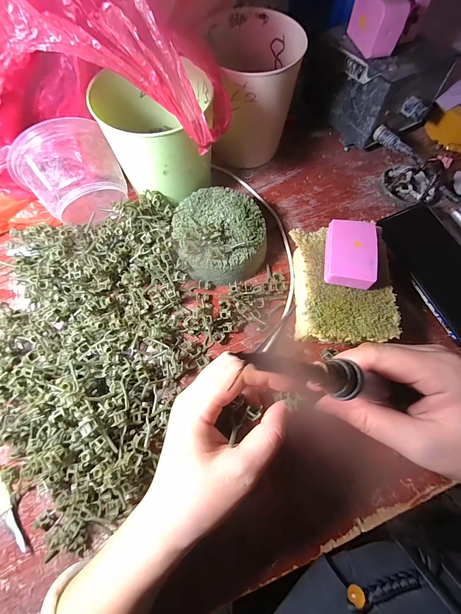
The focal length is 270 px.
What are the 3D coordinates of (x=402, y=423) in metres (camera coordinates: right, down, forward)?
(0.106, 0.072, 0.166)

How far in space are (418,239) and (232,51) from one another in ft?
1.062

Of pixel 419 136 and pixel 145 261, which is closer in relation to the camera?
pixel 145 261

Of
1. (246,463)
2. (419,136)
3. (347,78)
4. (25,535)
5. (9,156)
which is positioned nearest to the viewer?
(246,463)

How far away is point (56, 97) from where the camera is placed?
0.277 meters

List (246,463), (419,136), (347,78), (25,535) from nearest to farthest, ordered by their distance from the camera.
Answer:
(246,463), (25,535), (347,78), (419,136)

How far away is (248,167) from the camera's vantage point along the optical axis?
0.374m

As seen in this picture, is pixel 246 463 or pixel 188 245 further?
pixel 188 245

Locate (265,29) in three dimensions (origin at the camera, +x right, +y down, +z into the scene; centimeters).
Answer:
(4.0, -32.1, 31.1)

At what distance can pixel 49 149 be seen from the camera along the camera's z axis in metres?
0.256

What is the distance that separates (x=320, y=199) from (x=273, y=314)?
0.176 meters

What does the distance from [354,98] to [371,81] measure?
0.029 m

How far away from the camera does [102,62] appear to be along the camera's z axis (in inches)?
7.52

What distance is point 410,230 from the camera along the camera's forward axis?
1.132 feet

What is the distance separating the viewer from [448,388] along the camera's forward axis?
0.154 meters

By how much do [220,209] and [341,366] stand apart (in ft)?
0.710

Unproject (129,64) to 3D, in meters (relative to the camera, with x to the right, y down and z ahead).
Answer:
(-0.073, -0.175, 0.195)

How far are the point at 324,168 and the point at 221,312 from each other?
0.259 m

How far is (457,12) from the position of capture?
38.4 cm

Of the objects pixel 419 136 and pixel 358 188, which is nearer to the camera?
pixel 358 188

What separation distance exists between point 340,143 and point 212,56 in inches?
8.77

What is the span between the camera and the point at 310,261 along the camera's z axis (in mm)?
274

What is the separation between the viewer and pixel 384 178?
1.199ft
